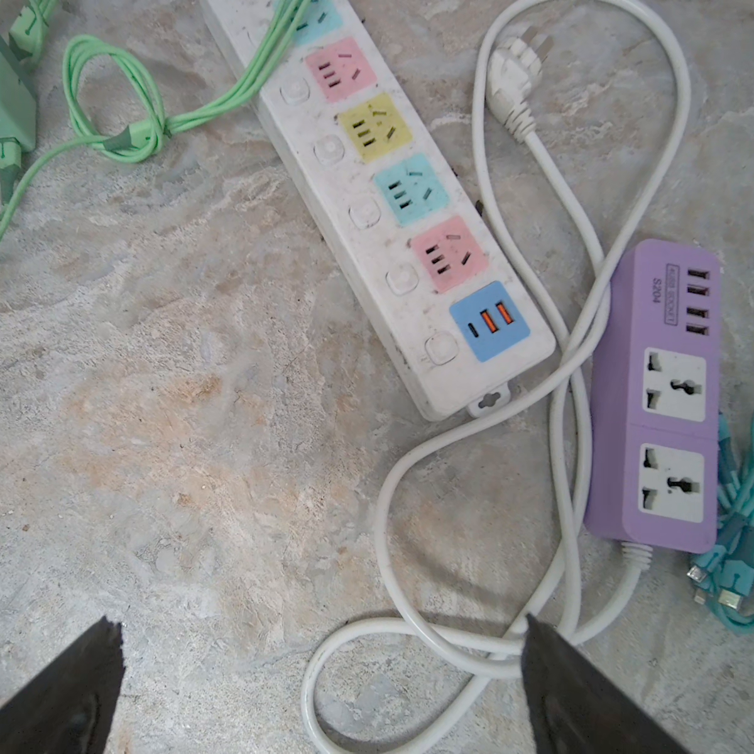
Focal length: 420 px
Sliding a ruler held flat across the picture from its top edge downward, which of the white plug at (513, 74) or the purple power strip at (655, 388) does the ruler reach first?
the white plug
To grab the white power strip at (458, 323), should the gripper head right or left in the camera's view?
right
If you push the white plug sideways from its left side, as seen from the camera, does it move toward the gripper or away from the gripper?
away from the gripper
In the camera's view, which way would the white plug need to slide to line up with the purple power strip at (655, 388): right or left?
right
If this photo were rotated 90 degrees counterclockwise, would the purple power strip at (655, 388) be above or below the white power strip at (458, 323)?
above
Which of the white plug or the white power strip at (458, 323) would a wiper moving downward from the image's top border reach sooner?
the white plug
